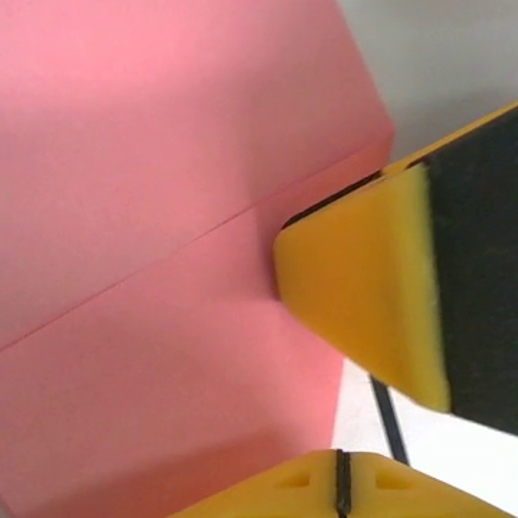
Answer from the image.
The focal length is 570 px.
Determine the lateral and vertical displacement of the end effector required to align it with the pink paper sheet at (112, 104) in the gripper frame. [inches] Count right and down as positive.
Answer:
-1.5, -2.2
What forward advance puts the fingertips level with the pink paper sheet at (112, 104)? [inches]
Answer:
1.1
